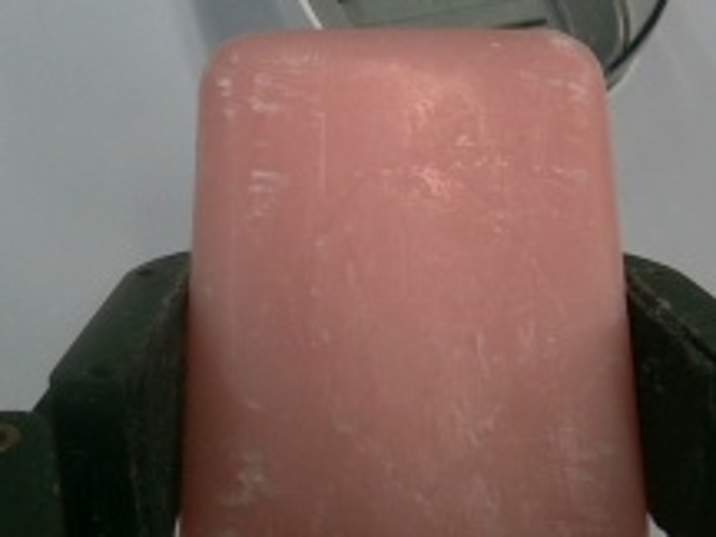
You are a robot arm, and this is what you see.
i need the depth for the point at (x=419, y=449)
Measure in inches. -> About 2.7 in.
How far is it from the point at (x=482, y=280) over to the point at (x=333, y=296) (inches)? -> I get 0.6 in.
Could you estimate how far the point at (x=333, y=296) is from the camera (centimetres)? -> 7.1 cm from the camera.
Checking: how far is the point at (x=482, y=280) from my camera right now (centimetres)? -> The depth is 7.1 cm.
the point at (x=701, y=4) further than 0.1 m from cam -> yes
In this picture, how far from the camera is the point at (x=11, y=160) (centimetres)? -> Close to 19.1 cm.
